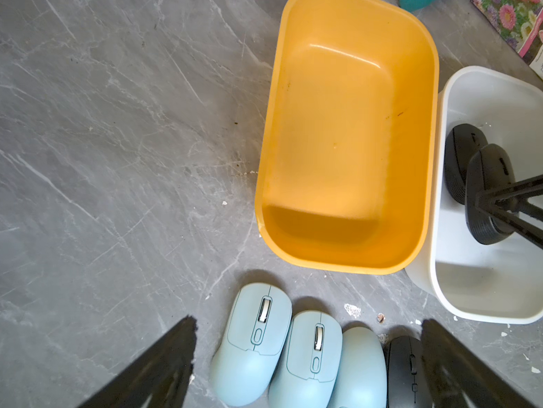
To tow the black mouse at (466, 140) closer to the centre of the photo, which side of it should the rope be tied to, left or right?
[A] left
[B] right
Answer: A
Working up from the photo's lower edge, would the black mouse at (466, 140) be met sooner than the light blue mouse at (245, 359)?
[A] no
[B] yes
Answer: A
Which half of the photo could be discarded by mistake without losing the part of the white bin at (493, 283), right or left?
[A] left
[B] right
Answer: A
